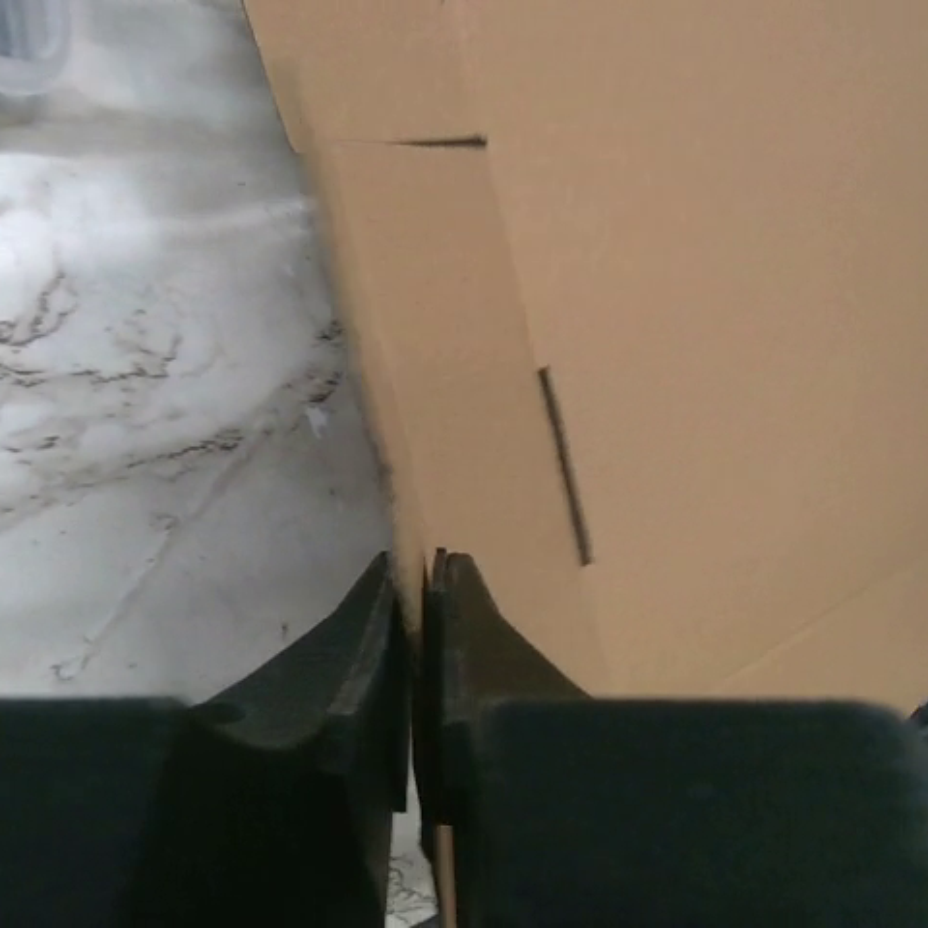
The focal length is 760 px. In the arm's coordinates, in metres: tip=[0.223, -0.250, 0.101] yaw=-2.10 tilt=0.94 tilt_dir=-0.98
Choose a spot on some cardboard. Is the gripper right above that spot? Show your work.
Cardboard: at (735, 256)
Going straight down, the gripper lands at: (286, 522)
Offset right in the picture ≈ 0.150 m
Offset up in the picture ≈ 0.086 m
Picture right, in the arm's axes = (cos(yaw), sin(yaw)) = (cos(-2.10), sin(-2.10)) = (-0.505, -0.863)
Picture up, in the arm's axes = (-sin(yaw), cos(yaw)) = (0.863, -0.505)
Move = offset right × picture right + offset up × picture up = 0.150 × (-0.505, -0.863) + 0.086 × (0.863, -0.505) = (-0.002, -0.173) m
New position = tip + move = (0.223, -0.250) + (-0.002, -0.173) = (0.221, -0.423) m
Distance to move = √((-0.002)² + (-0.173)²) = 0.173 m
Lined up (within 0.02 m)? 0.173 ≥ 0.02, so no
